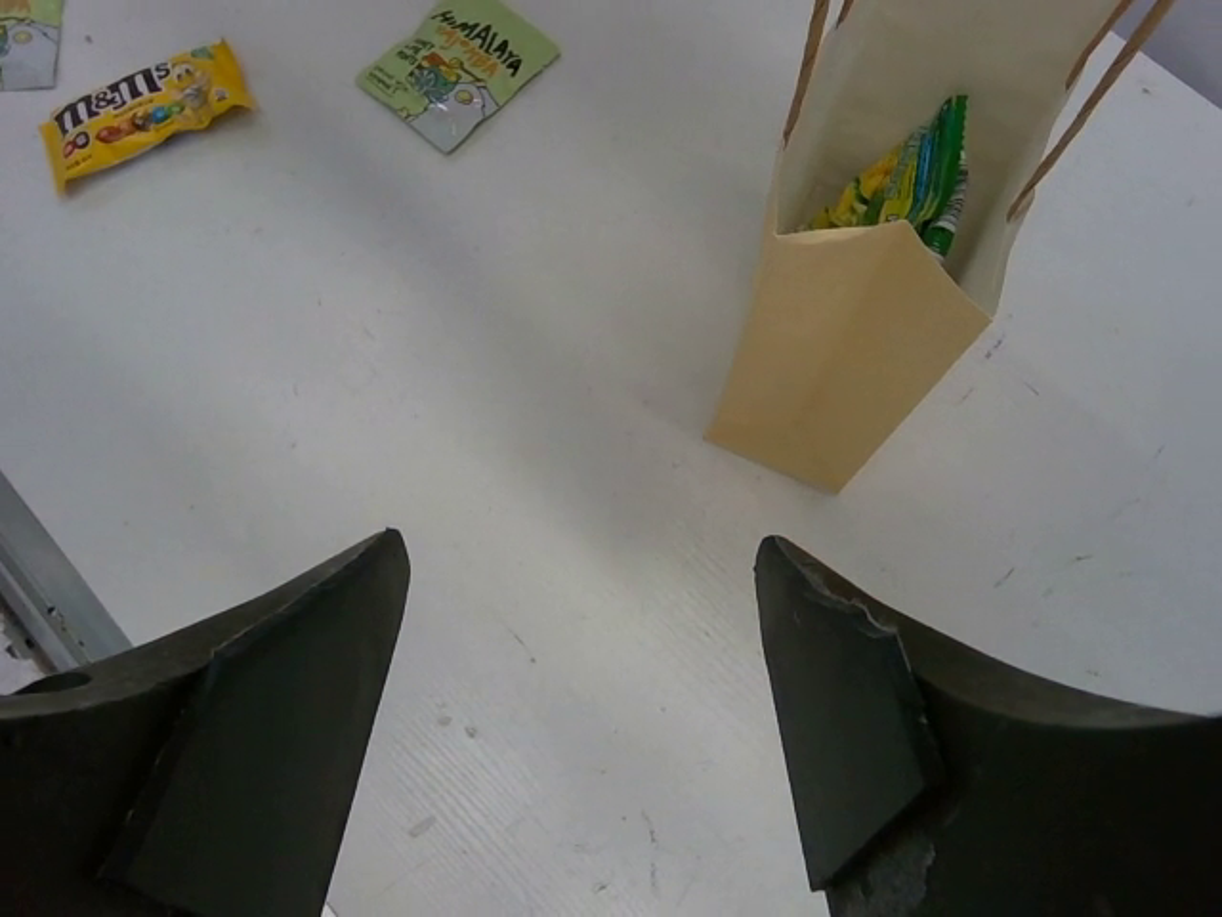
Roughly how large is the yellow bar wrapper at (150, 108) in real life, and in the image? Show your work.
True span ~ 13.2 cm
Endpoints: (48, 154), (240, 69)
Span in pixels = sqrt((240 - 48)**2 + (154 - 69)**2) = 210 px
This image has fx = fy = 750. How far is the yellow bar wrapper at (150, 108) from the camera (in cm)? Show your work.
Distance = focal length * true span / span in pixels = 750 * 13.2 / 210 = 47.1 cm
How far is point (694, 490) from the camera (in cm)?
41.7
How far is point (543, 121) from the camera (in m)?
0.479
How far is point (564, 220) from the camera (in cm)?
46.1
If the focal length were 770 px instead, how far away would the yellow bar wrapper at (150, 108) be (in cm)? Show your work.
Distance = focal length * true span / span in pixels = 770 * 13.2 / 210 = 48.4 cm
